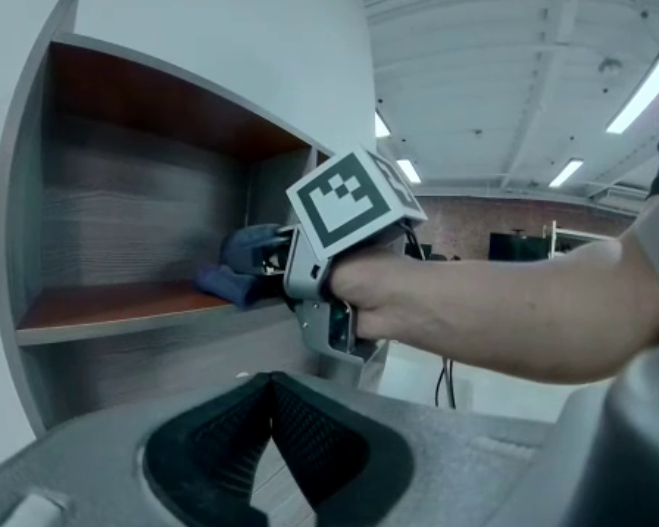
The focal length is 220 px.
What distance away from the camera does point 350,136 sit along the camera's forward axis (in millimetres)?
703

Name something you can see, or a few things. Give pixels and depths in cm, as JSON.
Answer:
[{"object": "board", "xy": [115, 308], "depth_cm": 13.1}, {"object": "cloth", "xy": [230, 284], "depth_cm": 22.0}]

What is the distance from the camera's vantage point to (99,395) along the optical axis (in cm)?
16.7

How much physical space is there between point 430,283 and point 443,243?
6246 mm

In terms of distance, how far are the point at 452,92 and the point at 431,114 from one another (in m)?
0.55

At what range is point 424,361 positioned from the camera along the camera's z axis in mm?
893

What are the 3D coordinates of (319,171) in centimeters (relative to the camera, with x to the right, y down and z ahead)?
(-0.5, -6.8, 15.9)

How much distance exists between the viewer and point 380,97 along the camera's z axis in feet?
8.40

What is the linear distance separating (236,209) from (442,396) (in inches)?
30.96

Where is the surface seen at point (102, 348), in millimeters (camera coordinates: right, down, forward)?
(-277, 110, 176)

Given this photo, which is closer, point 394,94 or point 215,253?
point 215,253

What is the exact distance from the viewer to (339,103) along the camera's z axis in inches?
24.55

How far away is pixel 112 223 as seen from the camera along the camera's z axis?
185 mm

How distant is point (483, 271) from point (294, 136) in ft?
0.83

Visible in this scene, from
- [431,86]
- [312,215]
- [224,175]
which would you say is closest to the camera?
[312,215]

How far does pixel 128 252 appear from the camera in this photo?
8.13 inches

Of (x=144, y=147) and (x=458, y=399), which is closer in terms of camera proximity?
(x=144, y=147)

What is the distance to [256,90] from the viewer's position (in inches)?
13.96
